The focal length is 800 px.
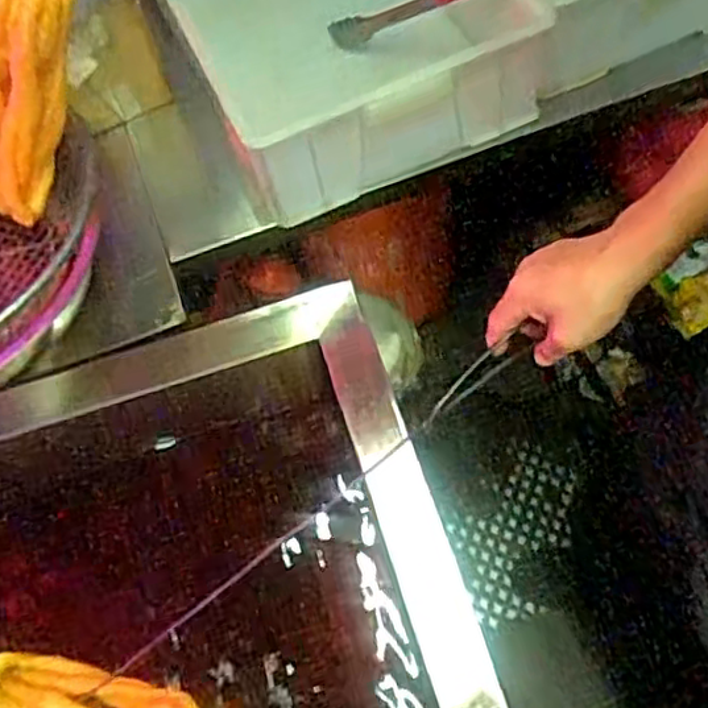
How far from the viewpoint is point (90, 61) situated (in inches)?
33.17

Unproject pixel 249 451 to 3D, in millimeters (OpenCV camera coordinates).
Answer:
(-101, 95, 799)

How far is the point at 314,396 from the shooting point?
0.791 metres

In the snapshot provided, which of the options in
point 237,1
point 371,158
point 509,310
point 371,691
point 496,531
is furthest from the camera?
point 237,1

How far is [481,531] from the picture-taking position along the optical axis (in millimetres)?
661

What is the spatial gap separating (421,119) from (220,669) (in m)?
0.561

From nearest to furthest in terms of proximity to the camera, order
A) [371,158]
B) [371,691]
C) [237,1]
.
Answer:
1. [371,691]
2. [371,158]
3. [237,1]

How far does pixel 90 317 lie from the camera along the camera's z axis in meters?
0.809

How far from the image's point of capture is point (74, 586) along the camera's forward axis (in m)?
0.797

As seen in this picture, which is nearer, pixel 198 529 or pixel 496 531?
pixel 496 531

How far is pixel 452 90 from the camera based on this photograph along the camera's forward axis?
79.7 centimetres

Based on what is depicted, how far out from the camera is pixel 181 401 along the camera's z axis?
2.525 ft

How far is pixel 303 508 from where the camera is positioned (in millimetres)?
811

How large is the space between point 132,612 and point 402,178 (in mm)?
519

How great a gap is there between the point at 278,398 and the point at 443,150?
1.052 ft

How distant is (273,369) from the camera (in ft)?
2.546

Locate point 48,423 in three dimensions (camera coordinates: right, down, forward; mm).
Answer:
(-278, 63, 755)

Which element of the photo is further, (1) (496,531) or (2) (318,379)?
(2) (318,379)

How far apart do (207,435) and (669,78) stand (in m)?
0.646

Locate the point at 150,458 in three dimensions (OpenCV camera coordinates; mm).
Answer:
(-193, 99, 786)

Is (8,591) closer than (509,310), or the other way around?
(509,310)

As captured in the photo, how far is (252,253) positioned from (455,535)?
0.381 m

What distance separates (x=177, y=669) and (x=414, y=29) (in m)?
0.684
